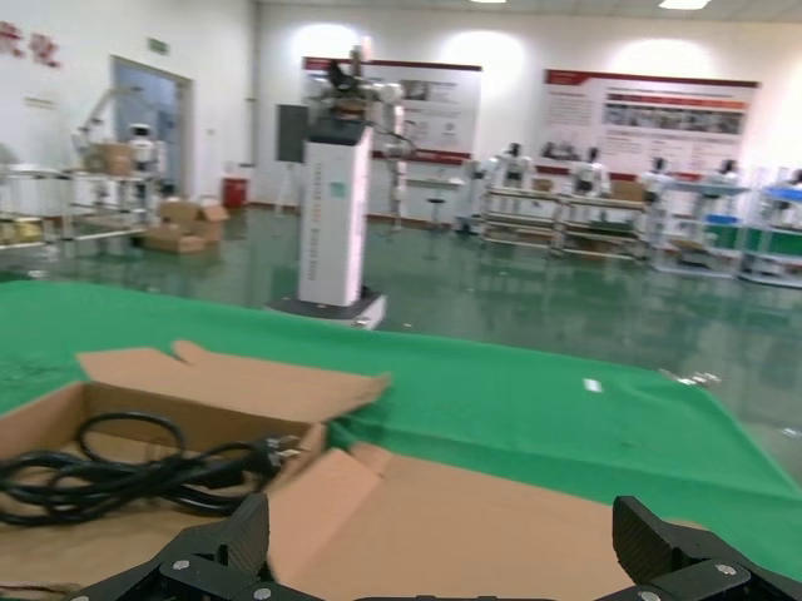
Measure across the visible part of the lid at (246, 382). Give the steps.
Real span ~ 32.4 cm
Edge pixels: (81, 354), (368, 403)
Apparent span = sqrt((368 - 81)**2 + (403 - 354)**2) = 291 px
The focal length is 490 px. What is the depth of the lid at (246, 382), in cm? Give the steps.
Distance from the camera = focal length * real span / apparent span = 490 * 32.4 / 291 = 54.6 cm
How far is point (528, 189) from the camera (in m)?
5.760
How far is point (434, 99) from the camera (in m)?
6.125
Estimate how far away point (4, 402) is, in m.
0.520
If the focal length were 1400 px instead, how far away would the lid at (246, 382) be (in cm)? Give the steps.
Distance from the camera = focal length * real span / apparent span = 1400 * 32.4 / 291 = 155.9 cm
